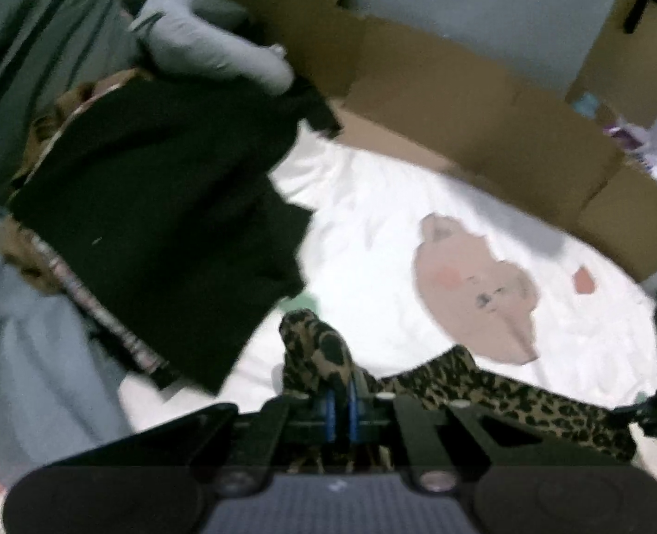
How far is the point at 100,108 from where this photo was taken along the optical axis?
26.8 cm

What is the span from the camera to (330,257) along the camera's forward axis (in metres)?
0.401

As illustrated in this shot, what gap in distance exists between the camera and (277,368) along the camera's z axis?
1.051 ft

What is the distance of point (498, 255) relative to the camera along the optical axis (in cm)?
45.6

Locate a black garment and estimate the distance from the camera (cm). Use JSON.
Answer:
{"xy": [154, 233], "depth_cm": 26.5}

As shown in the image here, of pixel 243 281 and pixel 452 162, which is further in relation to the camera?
pixel 452 162

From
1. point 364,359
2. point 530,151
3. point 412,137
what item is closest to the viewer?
point 364,359

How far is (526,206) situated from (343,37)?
46.9cm

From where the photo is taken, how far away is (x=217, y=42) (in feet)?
1.186

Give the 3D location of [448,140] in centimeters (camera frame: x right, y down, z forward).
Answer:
(22.4, -24.4, 58.5)

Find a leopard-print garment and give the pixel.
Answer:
(503, 397)

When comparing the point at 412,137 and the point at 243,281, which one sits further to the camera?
the point at 412,137

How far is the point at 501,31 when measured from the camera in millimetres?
413

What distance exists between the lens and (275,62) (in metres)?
0.449

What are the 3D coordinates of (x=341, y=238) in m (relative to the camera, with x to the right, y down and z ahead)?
(0.016, -0.036, 0.418)

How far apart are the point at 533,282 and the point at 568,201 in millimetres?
220

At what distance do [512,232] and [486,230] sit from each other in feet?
0.190

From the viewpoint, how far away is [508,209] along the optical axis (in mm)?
527

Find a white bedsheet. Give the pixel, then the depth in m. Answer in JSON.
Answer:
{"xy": [377, 233], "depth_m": 0.433}

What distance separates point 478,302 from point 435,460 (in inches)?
14.95
